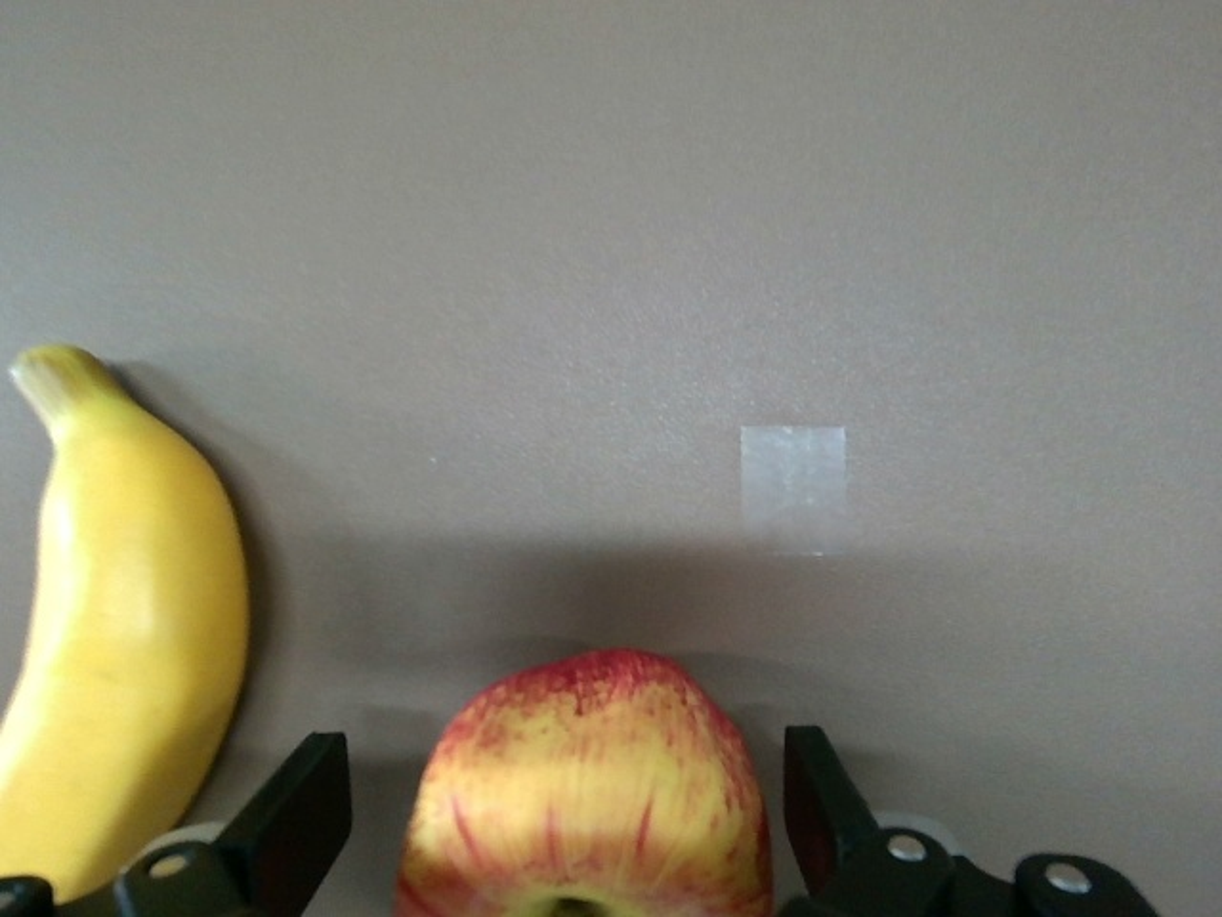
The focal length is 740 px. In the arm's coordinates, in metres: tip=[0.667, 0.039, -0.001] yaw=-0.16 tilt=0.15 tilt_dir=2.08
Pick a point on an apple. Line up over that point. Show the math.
Apple: pixel (590, 803)
Where the gripper would land: (570, 746)
Offset right in the picture ≈ 0.011 m
Offset up in the picture ≈ 0.007 m, after correcting for the viewing angle (in raw pixels, the point is below the landing spot)
Picture right, in the arm's axes = (cos(yaw), sin(yaw)) = (cos(-0.16), sin(-0.16)) = (0.987, -0.159)
Picture up, in the arm's axes = (-sin(yaw), cos(yaw)) = (0.159, 0.987)
Move = offset right × picture right + offset up × picture up = 0.011 × (0.987, -0.159) + 0.007 × (0.159, 0.987) = (0.012, 0.005) m
Goal = tip + move = (0.667, 0.039) + (0.012, 0.005) = (0.679, 0.044) m
Length of the move = √(0.012² + 0.005²) = 0.013 m
Lined up to begin with (within 0.02 m)? 0.013 < 0.02, so yes
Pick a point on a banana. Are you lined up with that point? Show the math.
Banana: pixel (125, 629)
Where the gripper would land: (570, 746)
Offset right in the picture ≈ -0.088 m
Offset up in the picture ≈ 0.029 m
Picture right, in the arm's axes = (cos(yaw), sin(yaw)) = (cos(-0.16), sin(-0.16)) = (0.987, -0.159)
Picture up, in the arm's axes = (-sin(yaw), cos(yaw)) = (0.159, 0.987)
Move = offset right × picture right + offset up × picture up = -0.088 × (0.987, -0.159) + 0.029 × (0.159, 0.987) = (-0.082, 0.043) m
Goal = tip + move = (0.667, 0.039) + (-0.082, 0.043) = (0.585, 0.082) m
Length of the move = √((-0.082)² + 0.043²) = 0.093 m
Lined up (within 0.02 m)? 0.093 ≥ 0.02, so no
